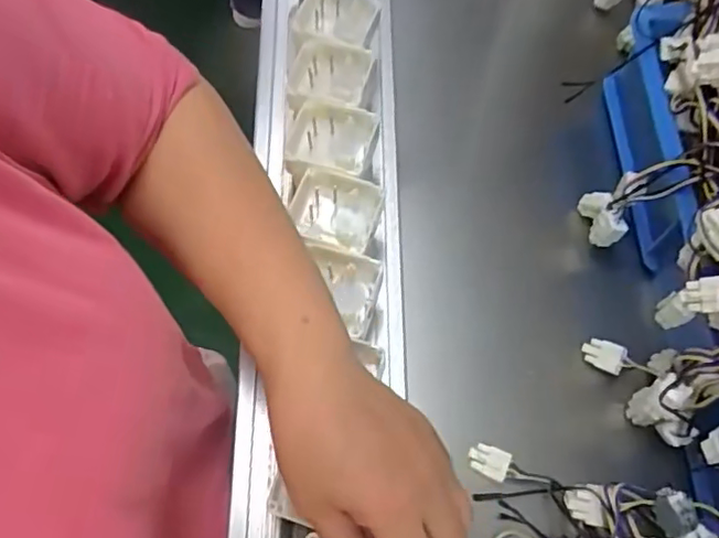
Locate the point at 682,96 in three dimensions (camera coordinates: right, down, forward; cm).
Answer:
(26.1, -14.0, 50.3)

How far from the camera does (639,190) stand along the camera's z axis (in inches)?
19.97

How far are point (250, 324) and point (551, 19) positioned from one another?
2.501 ft

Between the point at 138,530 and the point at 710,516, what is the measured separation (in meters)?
0.346

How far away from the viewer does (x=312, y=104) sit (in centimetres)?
40.9

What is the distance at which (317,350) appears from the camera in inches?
11.67

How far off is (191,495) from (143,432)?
0.074m

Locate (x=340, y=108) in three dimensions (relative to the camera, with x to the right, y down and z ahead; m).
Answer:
(-0.013, -0.105, 0.409)

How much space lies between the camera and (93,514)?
0.728 feet

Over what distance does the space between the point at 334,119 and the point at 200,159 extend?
12.8 centimetres

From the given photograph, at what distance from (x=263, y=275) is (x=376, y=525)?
12.6 centimetres

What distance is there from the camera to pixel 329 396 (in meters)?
0.288

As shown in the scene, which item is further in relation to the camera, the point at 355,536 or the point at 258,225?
the point at 258,225

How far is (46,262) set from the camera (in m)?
0.222

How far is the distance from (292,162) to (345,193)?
0.128ft

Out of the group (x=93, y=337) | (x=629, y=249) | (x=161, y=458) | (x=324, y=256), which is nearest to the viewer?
(x=93, y=337)

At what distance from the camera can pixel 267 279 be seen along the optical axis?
0.305 meters

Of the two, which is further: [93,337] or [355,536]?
[355,536]

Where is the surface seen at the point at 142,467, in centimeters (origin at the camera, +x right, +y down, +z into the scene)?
(-8.8, 8.1, 25.3)

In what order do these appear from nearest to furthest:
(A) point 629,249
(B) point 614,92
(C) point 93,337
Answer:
(C) point 93,337
(A) point 629,249
(B) point 614,92

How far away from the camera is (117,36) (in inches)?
11.83

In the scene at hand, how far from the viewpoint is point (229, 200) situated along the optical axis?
0.313 metres

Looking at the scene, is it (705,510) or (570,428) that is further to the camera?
(570,428)
